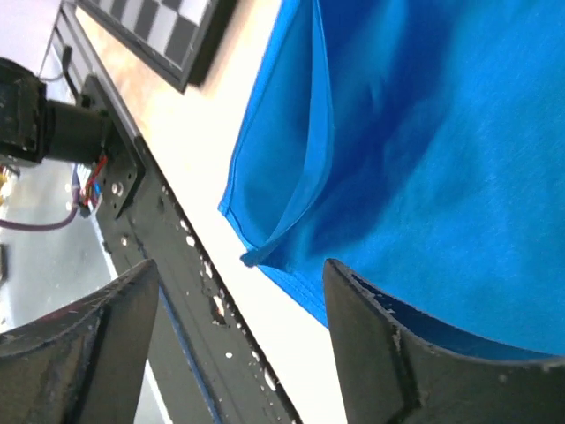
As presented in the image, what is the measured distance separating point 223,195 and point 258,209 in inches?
1.39

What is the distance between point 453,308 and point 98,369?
151mm

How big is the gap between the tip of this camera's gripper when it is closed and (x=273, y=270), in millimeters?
96

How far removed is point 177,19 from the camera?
1.007ft

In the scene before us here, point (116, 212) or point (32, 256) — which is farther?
point (32, 256)

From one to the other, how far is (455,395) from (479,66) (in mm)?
163

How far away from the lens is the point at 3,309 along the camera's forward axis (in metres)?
0.674

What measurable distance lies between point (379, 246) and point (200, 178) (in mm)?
164

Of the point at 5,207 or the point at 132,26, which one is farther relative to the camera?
the point at 5,207

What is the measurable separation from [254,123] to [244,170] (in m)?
0.030

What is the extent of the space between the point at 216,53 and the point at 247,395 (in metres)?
0.258

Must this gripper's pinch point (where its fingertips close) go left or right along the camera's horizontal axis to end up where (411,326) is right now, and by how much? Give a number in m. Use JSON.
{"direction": "right", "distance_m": 0.045}

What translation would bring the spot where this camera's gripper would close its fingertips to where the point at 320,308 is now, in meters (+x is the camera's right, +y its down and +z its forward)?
(0.038, 0.034, 0.072)

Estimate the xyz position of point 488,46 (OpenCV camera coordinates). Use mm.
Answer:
(90, -73, 175)

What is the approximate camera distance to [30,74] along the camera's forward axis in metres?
0.337

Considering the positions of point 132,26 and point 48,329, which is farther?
point 132,26

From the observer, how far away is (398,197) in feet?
0.648

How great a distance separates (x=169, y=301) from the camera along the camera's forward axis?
31.5 centimetres

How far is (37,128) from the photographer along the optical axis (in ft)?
1.128

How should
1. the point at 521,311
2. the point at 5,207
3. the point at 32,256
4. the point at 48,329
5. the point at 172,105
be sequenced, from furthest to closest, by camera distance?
the point at 5,207, the point at 32,256, the point at 172,105, the point at 521,311, the point at 48,329

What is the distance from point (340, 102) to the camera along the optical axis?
8.82 inches

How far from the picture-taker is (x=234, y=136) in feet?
0.933

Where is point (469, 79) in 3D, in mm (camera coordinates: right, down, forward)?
(84, -60, 179)

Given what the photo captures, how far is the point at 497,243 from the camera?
16.8 cm

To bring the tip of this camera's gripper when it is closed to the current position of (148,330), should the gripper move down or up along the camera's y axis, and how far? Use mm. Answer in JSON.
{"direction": "down", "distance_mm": 19}

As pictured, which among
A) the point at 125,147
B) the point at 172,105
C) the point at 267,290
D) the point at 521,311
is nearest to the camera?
the point at 521,311

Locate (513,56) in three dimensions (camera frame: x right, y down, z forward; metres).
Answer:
(0.097, -0.065, 0.169)
